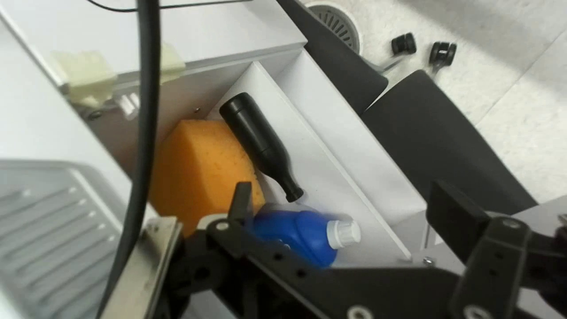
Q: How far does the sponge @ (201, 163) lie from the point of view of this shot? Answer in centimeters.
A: Approximately 27.3 centimeters.
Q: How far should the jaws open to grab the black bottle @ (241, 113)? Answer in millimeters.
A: The black bottle @ (241, 113): about 32 millimeters.
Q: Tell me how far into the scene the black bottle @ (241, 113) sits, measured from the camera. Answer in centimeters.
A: 29.0 centimeters.
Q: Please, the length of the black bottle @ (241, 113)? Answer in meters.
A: Roughly 0.111 meters at its longest.
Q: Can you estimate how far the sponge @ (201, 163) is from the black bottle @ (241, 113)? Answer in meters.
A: About 0.056 meters apart.
